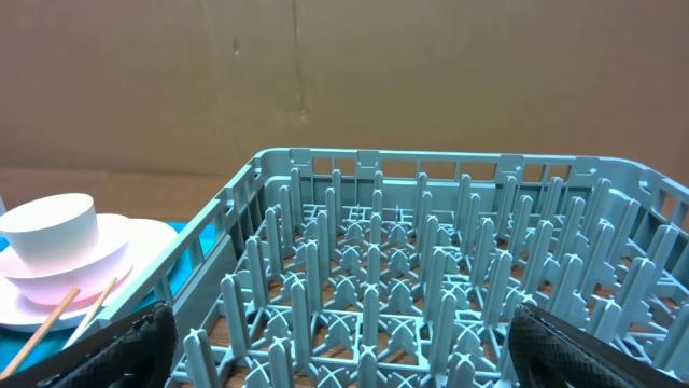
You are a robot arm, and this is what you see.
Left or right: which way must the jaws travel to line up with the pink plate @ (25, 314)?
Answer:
left
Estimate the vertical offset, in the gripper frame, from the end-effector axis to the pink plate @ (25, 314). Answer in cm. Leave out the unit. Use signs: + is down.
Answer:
15.8
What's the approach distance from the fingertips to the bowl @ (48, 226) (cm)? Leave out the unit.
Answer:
20.2
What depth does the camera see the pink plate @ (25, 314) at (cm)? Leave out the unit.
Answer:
31.2
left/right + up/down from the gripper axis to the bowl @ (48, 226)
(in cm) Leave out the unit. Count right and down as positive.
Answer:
[-27.0, 8.9]
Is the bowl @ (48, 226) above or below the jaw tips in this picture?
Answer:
above
